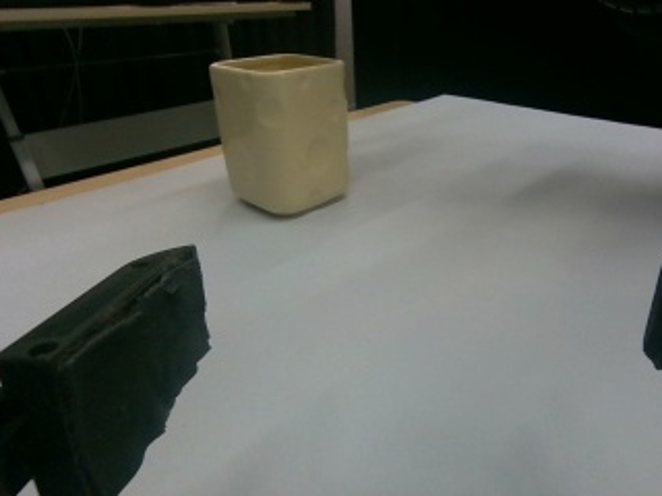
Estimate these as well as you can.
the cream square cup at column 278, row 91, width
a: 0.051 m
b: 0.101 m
b: 0.101 m

